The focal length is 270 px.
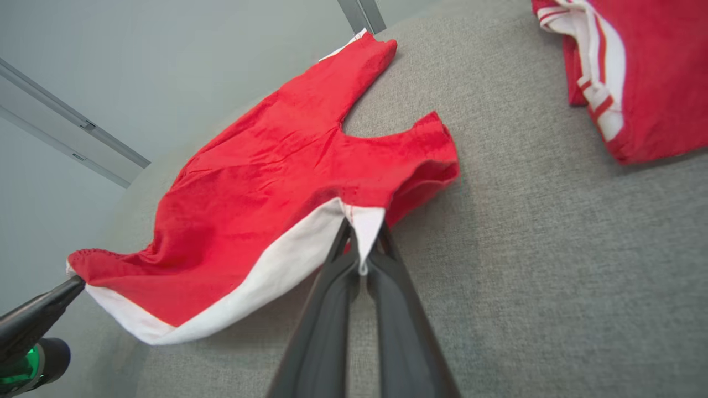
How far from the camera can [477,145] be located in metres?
0.166

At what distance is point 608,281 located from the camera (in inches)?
4.23

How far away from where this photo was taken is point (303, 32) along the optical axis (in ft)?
2.078

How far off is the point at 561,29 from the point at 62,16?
94.3cm

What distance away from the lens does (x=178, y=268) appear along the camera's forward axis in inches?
8.67

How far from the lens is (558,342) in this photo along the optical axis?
0.353 ft

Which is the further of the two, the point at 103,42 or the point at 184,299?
the point at 103,42

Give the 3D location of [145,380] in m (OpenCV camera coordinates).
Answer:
(-0.178, 0.157, 0.224)

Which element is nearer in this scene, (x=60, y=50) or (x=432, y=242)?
(x=432, y=242)

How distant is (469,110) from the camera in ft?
0.599

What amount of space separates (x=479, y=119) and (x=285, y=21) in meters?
0.609

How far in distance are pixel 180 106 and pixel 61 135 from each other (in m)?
0.367

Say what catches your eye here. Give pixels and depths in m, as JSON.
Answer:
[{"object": "garment", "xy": [265, 182], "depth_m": 0.244}]

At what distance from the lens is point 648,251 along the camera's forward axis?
105 mm

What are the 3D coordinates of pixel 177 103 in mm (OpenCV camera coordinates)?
(-498, -266, 761)

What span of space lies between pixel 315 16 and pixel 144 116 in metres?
0.590

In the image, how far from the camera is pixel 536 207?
0.133m

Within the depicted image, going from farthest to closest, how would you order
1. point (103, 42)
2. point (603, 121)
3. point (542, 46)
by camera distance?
1. point (103, 42)
2. point (542, 46)
3. point (603, 121)
